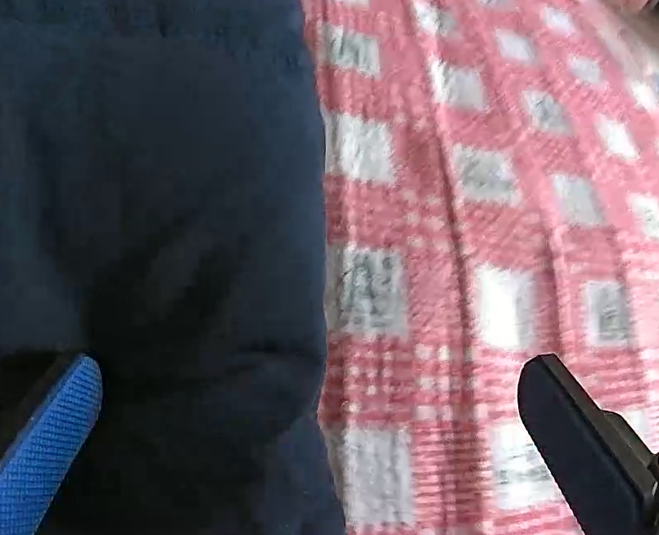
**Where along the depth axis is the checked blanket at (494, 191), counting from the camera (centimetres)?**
around 27.3 centimetres

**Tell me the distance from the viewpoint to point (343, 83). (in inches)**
around 10.7 inches

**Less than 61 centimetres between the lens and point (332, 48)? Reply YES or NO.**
YES

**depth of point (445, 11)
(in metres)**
around 0.359 metres

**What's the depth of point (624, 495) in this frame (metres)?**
around 0.069 metres

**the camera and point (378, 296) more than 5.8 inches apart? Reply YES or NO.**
YES

